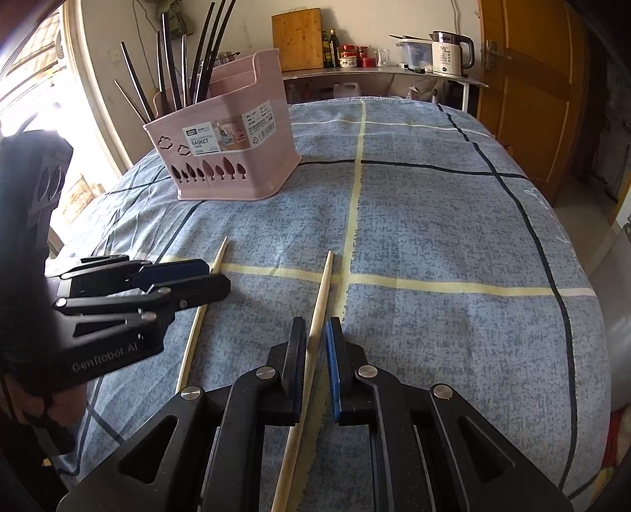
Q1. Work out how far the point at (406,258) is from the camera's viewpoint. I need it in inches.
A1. 6.0

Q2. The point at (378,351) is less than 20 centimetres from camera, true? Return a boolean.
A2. True

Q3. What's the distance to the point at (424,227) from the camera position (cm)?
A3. 16.7

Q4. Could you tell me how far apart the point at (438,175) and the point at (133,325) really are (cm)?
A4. 26.8

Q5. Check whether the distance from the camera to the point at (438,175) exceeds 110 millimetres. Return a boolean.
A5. True

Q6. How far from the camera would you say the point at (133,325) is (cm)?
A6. 7.7

